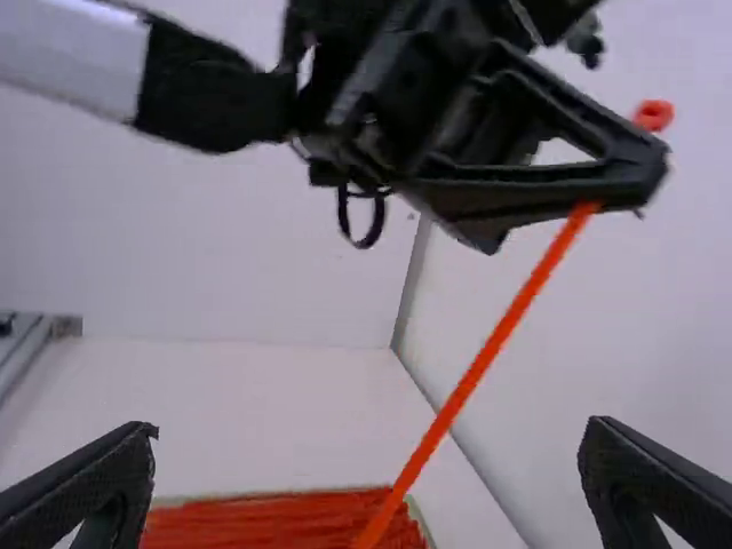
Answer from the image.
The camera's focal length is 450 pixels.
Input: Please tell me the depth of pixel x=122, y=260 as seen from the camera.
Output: Approx. 30.6 inches
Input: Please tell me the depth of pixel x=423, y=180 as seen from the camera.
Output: Approx. 6.7 inches
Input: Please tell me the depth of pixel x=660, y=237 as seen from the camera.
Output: Approx. 18.8 inches
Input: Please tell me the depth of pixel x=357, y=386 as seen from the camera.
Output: Approx. 33.3 inches
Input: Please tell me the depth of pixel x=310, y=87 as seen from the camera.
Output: Approx. 9.9 inches
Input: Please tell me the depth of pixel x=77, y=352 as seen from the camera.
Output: Approx. 29.6 inches
